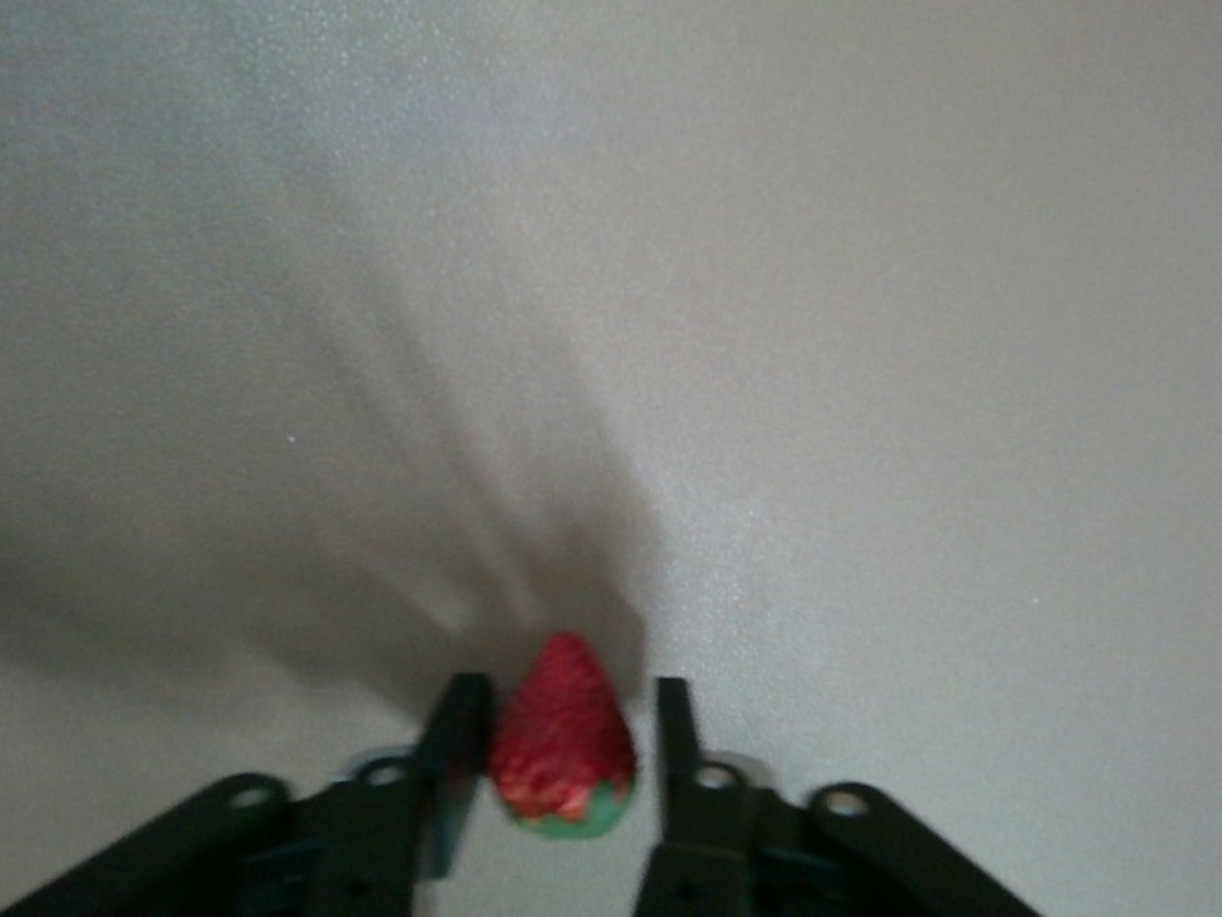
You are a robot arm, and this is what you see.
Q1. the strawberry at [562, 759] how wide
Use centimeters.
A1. around 2.6 cm

